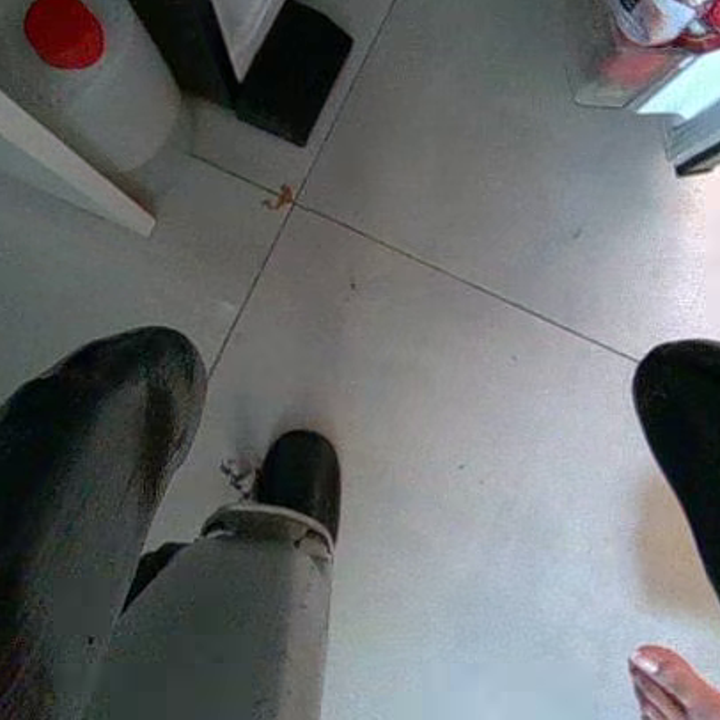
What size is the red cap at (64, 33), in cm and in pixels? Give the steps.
True size ≈ 4.3 cm
Edge pixels: (40, 58), (89, 9)
Size in the image = √((89 − 40)² + (58 − 9)²) = 69 px
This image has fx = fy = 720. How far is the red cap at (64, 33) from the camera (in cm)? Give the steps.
Distance = focal length × true size / size in the image = 720 × 4.3 / 69 = 44.9 cm
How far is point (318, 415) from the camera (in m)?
0.641
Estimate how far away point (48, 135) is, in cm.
42.6
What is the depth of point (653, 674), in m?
0.498
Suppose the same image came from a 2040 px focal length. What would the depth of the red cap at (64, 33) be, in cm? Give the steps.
Distance = focal length × true size / size in the image = 2040 × 4.3 / 69 = 127.1 cm
